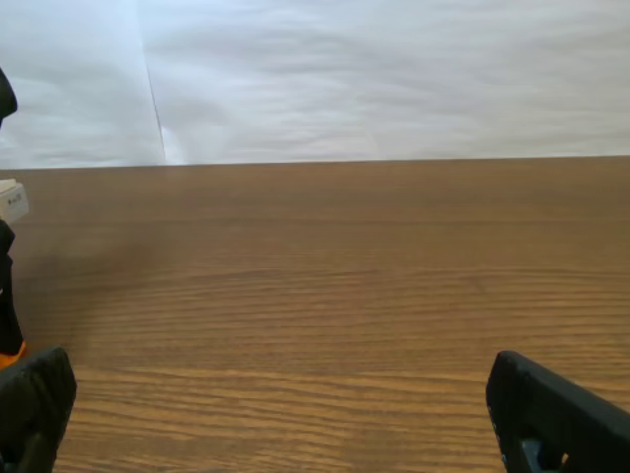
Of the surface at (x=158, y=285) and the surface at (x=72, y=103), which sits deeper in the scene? Probably the surface at (x=72, y=103).
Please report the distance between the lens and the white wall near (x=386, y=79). 22.4 in.
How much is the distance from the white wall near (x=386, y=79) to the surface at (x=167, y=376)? ~17.7 in
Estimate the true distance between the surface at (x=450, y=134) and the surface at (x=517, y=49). 4.9 in or so.
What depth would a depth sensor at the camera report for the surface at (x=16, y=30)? 20.9 in from the camera.
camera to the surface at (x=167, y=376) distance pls Roughly 12.1 in from the viewpoint.
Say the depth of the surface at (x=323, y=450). The depth is 10.3 in.
